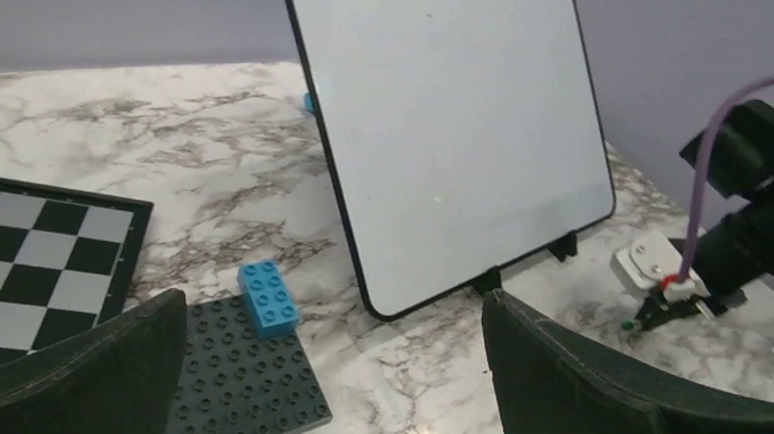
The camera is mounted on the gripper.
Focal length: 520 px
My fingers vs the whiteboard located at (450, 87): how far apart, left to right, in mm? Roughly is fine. About 98 mm to the right, I think.
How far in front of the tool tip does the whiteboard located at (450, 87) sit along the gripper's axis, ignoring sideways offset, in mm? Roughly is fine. The whiteboard located at (450, 87): 349 mm.
